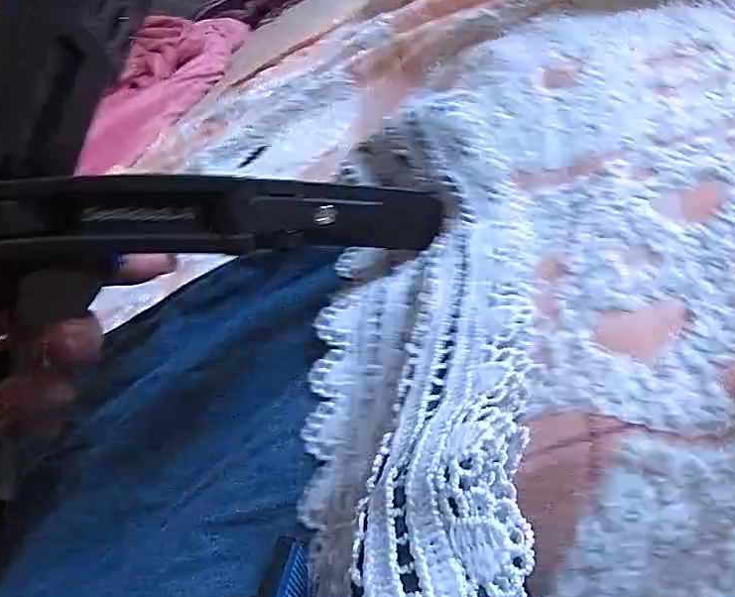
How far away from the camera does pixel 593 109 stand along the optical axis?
0.206 m

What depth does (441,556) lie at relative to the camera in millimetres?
94

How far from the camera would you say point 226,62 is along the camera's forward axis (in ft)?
4.309

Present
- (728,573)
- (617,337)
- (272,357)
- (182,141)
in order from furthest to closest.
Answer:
(182,141) > (272,357) > (617,337) > (728,573)

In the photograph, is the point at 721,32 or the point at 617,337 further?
the point at 721,32

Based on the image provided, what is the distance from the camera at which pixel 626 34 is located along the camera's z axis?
0.233m

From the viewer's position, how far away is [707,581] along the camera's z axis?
0.276 ft

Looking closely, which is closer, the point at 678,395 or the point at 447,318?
the point at 678,395

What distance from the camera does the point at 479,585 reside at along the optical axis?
0.091 meters

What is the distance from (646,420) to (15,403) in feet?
0.618

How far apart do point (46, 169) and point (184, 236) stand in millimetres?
64

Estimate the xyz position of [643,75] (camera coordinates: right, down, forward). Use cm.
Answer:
(10.3, -9.0, 20.6)

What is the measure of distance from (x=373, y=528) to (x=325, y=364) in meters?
0.071

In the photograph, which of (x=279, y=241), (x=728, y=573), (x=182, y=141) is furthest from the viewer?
(x=182, y=141)

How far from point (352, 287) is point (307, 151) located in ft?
0.700

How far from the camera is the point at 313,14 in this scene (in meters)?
1.123

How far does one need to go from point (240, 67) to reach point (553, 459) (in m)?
1.172

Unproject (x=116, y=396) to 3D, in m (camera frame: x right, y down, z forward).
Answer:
(-0.105, 0.038, 0.238)

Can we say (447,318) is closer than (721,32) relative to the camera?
Yes

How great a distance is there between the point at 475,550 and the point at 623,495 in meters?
0.033

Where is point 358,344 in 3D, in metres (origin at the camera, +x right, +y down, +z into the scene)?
(-0.002, 0.012, 0.165)

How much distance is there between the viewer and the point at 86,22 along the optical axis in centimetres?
15.8

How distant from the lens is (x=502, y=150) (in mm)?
219
